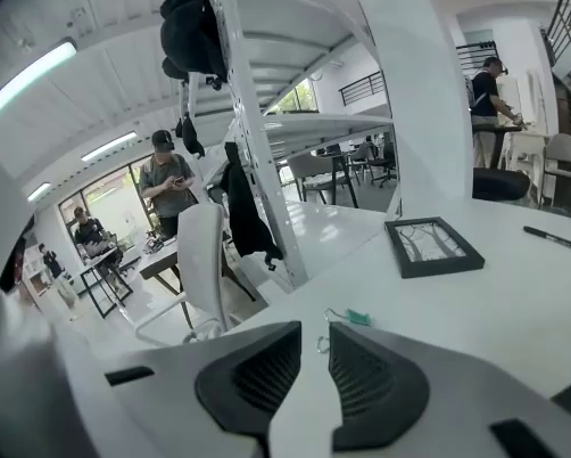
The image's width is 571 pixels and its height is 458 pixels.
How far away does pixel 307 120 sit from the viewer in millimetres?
339

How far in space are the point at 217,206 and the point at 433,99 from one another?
585 millimetres

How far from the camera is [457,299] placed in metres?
0.114

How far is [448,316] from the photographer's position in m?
0.105

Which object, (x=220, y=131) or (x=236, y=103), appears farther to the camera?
(x=220, y=131)

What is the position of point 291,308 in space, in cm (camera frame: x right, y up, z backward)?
(0.6, -9.8, -19.8)

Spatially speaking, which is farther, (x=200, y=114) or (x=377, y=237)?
(x=200, y=114)

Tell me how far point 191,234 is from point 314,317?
40.6cm

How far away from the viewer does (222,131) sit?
148.6 cm

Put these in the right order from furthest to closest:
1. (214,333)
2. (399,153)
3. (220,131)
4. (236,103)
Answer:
1. (220,131)
2. (214,333)
3. (399,153)
4. (236,103)

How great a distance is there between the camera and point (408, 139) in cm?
39.8

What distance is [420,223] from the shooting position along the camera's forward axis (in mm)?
257

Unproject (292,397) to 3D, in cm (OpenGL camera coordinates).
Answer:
(0.0, -13.7, -10.4)

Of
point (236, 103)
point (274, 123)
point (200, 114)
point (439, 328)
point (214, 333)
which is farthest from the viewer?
point (200, 114)

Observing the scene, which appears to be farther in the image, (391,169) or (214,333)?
(391,169)

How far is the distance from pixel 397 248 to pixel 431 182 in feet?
1.177

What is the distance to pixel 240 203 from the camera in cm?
31.5

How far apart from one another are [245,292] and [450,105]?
1.739 meters

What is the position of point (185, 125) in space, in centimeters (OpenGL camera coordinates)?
(-57.4, 57.4, -84.4)

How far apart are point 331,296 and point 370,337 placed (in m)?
0.128

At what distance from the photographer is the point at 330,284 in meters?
0.214

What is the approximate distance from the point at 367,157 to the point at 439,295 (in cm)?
379.5

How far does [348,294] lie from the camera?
7.31 inches
